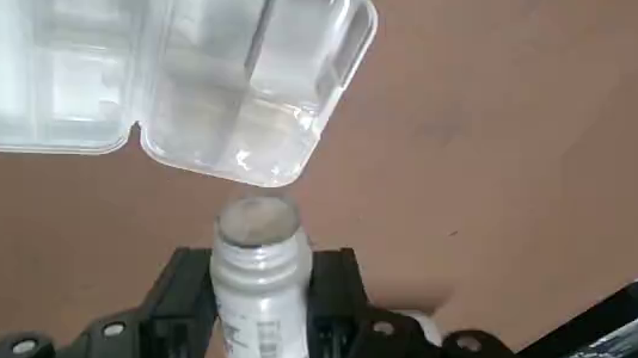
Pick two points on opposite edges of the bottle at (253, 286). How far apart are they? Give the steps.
Real size ~ 2.5 cm
Endpoints: (213, 286), (307, 286)
Size in the image = 307 - 213 = 94 px
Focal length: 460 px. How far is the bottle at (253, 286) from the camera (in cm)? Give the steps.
Depth = focal length * real size / size in the image = 460 * 2.5 / 94 = 12.2 cm
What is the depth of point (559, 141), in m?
0.266
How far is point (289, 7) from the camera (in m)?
0.168
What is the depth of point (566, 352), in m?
0.489
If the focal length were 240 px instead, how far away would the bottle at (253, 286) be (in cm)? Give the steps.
Depth = focal length * real size / size in the image = 240 * 2.5 / 94 = 6.4 cm
